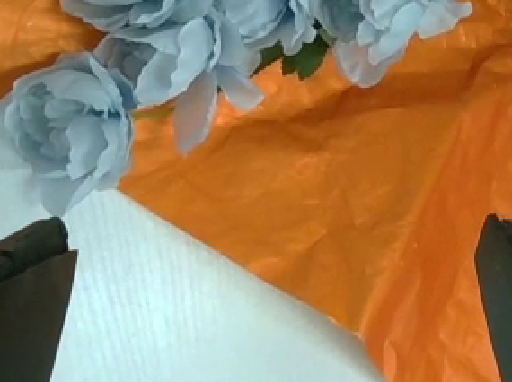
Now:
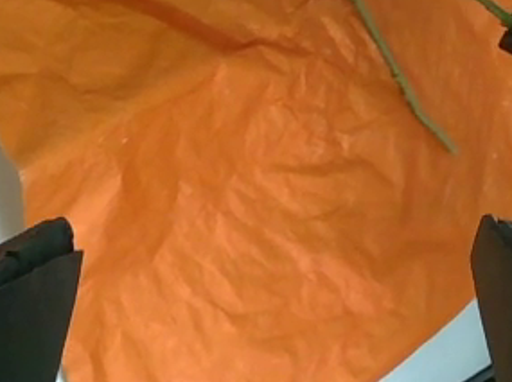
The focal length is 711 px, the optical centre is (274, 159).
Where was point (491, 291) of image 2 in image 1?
on the gripper
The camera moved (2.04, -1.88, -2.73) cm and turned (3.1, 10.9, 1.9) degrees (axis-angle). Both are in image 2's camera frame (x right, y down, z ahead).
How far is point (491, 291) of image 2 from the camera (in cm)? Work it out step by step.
Match in image 1: it moves with the camera, so can't triangulate
Depth by eye ≈ 13.8 cm
